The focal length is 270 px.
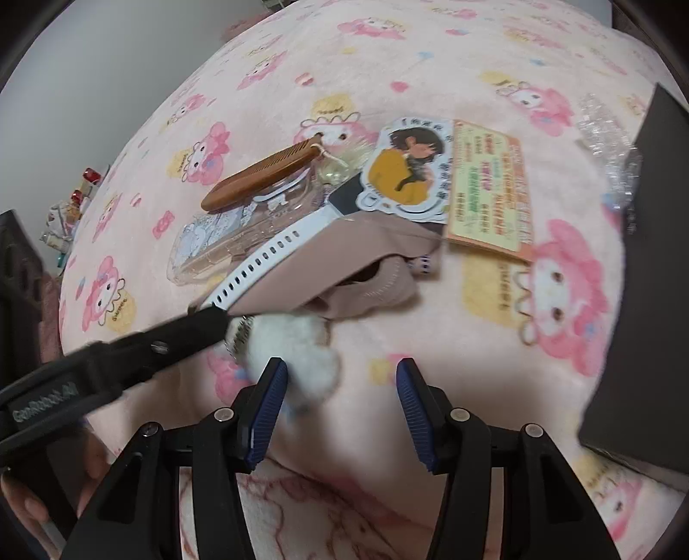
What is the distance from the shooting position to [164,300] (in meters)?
0.196

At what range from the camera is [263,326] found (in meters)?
0.135

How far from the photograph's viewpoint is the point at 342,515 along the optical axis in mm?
108

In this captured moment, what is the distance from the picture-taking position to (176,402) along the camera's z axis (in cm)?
16.0

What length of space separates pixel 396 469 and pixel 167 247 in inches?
10.22

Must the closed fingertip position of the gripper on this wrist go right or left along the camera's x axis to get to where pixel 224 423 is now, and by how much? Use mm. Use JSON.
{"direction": "left", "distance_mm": 39}

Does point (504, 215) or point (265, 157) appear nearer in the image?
point (504, 215)

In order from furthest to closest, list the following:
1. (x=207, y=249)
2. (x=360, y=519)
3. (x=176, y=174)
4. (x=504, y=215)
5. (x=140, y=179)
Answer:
(x=140, y=179), (x=176, y=174), (x=207, y=249), (x=504, y=215), (x=360, y=519)

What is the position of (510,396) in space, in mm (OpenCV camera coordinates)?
(86, 52, 108)

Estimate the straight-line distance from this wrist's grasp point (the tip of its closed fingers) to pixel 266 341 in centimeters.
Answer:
4.2

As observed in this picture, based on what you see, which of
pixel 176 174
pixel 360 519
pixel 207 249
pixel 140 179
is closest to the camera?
pixel 360 519

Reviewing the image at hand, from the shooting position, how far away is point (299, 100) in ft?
0.704

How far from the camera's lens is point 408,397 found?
9.8cm

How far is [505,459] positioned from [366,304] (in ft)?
0.322

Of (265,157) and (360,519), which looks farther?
(265,157)

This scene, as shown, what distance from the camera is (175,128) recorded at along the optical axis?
29.3 centimetres

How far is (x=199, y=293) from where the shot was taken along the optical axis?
0.186 metres

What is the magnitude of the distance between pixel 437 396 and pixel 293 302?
0.270 ft

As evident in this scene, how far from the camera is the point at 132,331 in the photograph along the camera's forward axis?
0.189 metres

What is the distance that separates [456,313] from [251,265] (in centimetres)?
11.4

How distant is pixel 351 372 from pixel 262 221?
11.6cm

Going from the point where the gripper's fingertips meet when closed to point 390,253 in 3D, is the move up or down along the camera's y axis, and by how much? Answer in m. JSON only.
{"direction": "up", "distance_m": 0.057}

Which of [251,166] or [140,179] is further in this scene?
[140,179]

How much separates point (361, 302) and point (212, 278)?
0.120 m

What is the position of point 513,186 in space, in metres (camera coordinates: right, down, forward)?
(0.112, -0.070, 0.135)

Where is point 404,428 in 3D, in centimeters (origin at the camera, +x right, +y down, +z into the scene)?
(3.0, 6.4, 11.3)

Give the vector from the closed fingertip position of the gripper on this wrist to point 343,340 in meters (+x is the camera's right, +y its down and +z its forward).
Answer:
(0.000, -0.013, 0.009)
